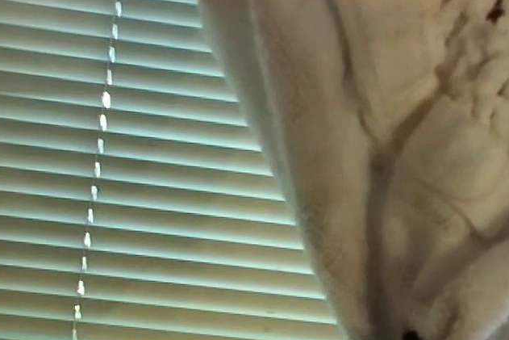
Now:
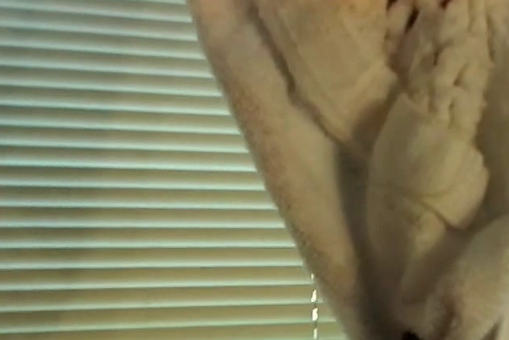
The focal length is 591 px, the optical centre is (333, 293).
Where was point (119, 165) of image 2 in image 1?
[255, 146]
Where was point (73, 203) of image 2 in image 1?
[199, 185]
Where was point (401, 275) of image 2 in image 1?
moved
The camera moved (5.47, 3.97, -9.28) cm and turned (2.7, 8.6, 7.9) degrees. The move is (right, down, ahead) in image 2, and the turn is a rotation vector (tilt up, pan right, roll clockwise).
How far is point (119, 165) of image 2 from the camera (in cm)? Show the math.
Same point in image 1: (255, 146)
Lens distortion: small
Without the rotation = (255, 146) rotated by (-2.7, -8.6, -7.9) degrees = (145, 189)
Disparity in x = 145 − 119 = 26 px
Pixels from centre = 145 − 333 = -188 px
Depth = (focal length × move right − pixels from centre × move ahead) / disparity = (591 × 5.47 − (-188) × (-9.28)) / 26 = (3232.77 − 1744.64) / 26 = 1488.13 / 26 = 57.2 cm
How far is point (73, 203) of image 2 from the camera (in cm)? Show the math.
Same point in image 1: (199, 185)
Lens distortion: small
Without the rotation = (199, 185) rotated by (-2.7, -8.6, -7.9) degrees = (91, 235)
Disparity in y = 235 − 203 = 32 px
Pixels from centre = 235 − 293 = -58 px
Depth = (focal length × move down − pixels from centre × move ahead) / disparity = (591 × 3.97 − (-58) × (-9.28)) / 32 = (2346.27 − 538.24) / 32 = 1808.03 / 32 = 56.5 cm
